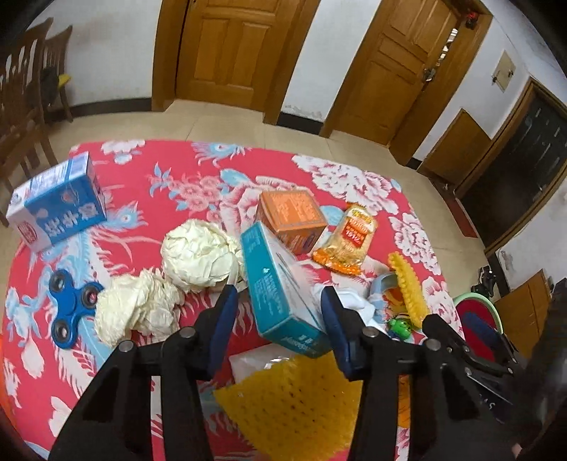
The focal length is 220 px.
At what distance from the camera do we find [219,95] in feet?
4.730

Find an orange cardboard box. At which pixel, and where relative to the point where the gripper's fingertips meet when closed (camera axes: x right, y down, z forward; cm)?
(292, 218), offset (0.9, -4.8, 4.3)

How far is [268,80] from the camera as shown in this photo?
1.345 meters

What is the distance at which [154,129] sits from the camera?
3.730 feet

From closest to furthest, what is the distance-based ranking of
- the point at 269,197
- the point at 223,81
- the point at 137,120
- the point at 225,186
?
the point at 269,197, the point at 225,186, the point at 137,120, the point at 223,81

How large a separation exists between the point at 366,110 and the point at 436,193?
1.078 m

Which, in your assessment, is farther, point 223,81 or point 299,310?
point 223,81

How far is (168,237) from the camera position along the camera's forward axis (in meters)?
0.128

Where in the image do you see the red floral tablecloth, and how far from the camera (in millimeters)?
(170, 170), 229 millimeters

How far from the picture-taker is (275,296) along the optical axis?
0.097 m

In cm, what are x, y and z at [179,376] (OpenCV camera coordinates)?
(-3.2, 4.4, 5.3)

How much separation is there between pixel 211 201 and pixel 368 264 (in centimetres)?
18.2

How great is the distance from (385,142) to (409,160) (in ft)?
1.092

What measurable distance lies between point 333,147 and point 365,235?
1.516 m

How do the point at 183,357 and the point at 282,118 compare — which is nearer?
the point at 183,357

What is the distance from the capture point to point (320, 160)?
1.062ft

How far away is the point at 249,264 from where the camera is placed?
0.119m

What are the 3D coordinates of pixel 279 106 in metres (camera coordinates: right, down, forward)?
(-0.012, -0.923, 1.375)

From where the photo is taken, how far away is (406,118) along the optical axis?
1678 millimetres
